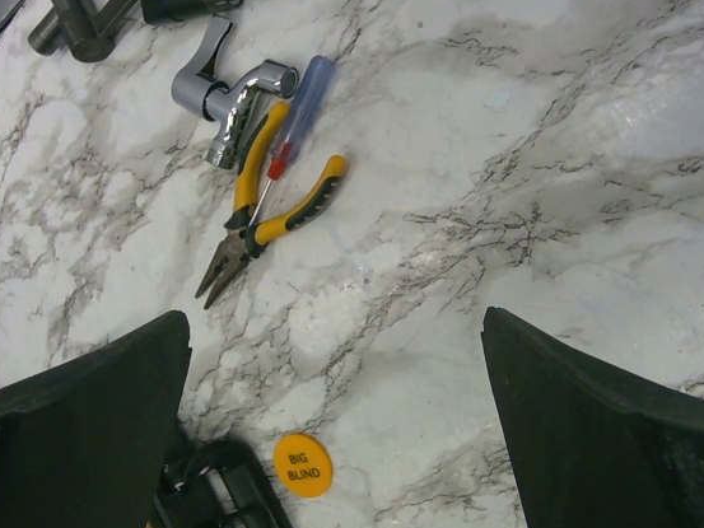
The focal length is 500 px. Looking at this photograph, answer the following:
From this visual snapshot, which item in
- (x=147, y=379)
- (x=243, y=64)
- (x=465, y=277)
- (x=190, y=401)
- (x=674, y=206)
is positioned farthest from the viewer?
(x=190, y=401)

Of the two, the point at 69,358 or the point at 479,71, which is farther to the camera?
the point at 69,358

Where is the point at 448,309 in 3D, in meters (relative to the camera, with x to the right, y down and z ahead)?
(0.059, 0.028, 0.306)

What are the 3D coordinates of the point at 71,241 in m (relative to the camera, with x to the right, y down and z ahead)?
(-0.252, -0.021, 0.446)

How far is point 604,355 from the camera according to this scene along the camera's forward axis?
27.2cm

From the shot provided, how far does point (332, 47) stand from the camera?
0.311m

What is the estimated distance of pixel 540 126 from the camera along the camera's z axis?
0.267 metres

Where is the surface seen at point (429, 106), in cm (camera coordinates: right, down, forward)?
(4.6, -9.3, 29.1)

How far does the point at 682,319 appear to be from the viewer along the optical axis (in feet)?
0.830

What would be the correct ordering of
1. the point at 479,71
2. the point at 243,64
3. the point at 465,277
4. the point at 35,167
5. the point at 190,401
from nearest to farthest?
the point at 479,71 → the point at 465,277 → the point at 243,64 → the point at 190,401 → the point at 35,167

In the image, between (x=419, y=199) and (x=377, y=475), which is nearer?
(x=419, y=199)

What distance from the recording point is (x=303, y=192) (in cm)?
33.6

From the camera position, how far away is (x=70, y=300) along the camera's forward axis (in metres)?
0.458

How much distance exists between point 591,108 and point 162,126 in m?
0.299

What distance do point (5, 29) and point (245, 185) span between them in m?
0.305

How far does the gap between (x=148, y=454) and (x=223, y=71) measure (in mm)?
295

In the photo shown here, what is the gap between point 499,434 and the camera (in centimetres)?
30.4

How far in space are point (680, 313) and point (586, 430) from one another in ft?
0.702

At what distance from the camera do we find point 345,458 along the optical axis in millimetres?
355

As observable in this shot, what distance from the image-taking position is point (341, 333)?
341 millimetres

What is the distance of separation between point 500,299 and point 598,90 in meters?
0.123

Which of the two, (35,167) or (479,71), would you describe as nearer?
(479,71)

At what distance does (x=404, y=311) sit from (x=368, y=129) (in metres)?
0.117
